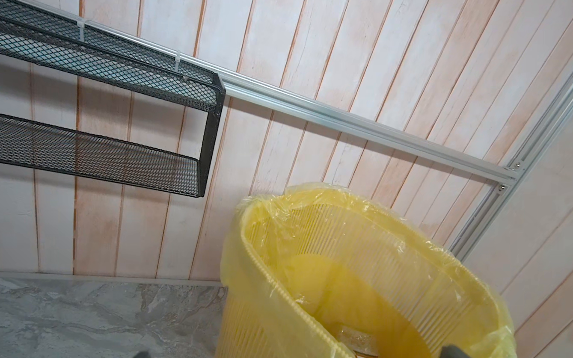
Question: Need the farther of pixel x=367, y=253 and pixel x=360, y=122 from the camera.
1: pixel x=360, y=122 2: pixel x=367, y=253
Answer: 1

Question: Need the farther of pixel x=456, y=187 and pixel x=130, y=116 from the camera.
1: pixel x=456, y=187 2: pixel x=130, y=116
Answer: 1

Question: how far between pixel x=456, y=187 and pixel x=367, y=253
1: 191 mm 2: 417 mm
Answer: 2

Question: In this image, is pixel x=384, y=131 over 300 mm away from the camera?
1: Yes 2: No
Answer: 1

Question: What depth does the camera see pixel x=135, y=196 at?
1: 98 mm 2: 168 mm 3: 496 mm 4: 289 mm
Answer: 3

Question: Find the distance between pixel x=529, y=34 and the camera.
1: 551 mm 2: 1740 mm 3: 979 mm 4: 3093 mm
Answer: 1

